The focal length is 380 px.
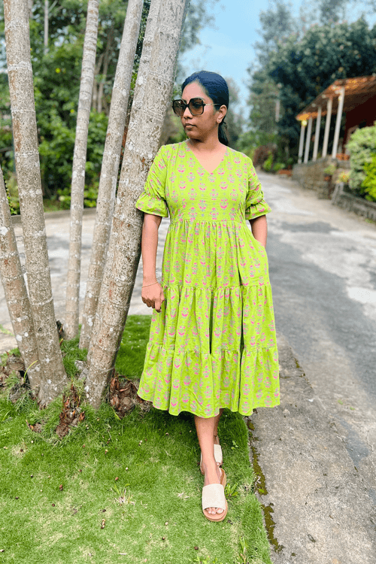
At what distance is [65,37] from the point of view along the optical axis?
10.2 metres

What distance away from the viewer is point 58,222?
891 cm

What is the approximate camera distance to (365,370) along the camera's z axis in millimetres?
3312

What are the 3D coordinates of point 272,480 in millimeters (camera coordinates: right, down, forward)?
(427, 1001, 1940)

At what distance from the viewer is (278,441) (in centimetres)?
221

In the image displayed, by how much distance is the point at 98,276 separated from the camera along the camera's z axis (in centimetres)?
245

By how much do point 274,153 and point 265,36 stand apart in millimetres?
10946

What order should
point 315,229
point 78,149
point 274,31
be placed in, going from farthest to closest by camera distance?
point 274,31, point 315,229, point 78,149

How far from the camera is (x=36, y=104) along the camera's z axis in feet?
31.4

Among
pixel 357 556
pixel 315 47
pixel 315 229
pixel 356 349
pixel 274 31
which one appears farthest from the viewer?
pixel 274 31

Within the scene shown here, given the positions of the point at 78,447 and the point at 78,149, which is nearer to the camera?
the point at 78,447

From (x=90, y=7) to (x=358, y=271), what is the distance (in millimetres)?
5032

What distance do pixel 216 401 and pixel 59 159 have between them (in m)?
9.09

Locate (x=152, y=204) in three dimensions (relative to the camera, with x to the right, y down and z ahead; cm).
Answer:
(-16, -36, 175)

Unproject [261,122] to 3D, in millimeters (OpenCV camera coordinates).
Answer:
(5174, -11276, 27109)

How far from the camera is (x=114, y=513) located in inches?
68.2

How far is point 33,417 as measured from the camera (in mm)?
2145

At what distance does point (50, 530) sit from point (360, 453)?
1773 millimetres

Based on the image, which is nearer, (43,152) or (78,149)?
(78,149)

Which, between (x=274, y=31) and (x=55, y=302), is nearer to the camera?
(x=55, y=302)

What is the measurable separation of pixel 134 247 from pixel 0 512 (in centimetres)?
133

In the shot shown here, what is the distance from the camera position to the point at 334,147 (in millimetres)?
13797

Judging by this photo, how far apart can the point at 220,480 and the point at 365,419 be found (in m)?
1.34
